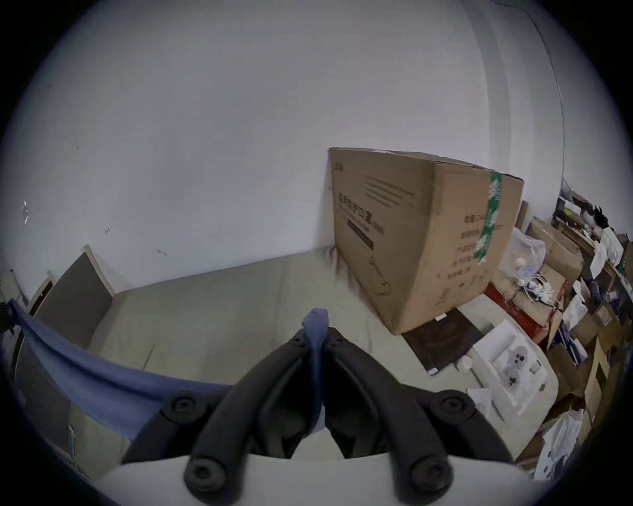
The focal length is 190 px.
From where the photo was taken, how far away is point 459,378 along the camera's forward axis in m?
0.345

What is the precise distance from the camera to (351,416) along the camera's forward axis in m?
0.061

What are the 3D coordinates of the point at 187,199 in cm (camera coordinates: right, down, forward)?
(-57.9, -24.1, 68.8)

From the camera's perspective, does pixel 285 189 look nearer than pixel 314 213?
Yes

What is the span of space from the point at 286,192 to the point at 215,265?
0.521 metres

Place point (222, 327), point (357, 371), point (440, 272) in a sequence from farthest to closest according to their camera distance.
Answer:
1. point (222, 327)
2. point (440, 272)
3. point (357, 371)

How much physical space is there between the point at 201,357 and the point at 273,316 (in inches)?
11.46

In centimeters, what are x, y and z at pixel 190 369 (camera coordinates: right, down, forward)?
(-39.6, 36.4, 42.7)

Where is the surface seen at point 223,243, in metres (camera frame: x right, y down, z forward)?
(-0.453, -0.048, 0.844)

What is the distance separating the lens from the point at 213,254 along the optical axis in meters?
0.855

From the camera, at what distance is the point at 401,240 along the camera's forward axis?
1.391ft

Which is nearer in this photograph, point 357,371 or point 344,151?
point 357,371

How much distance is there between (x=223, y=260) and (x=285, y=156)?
587mm

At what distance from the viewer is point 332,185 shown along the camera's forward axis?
2.775 ft

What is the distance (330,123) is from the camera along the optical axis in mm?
692

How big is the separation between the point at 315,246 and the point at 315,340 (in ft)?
2.961

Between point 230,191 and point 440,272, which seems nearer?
point 440,272

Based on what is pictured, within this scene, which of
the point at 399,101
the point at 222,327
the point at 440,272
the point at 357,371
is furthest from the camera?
the point at 399,101

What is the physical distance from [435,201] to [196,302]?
0.888 meters

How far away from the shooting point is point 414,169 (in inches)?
12.57

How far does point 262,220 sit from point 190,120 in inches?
22.52

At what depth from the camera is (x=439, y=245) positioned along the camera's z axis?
14.00 inches

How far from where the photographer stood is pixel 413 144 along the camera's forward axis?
82.2 centimetres
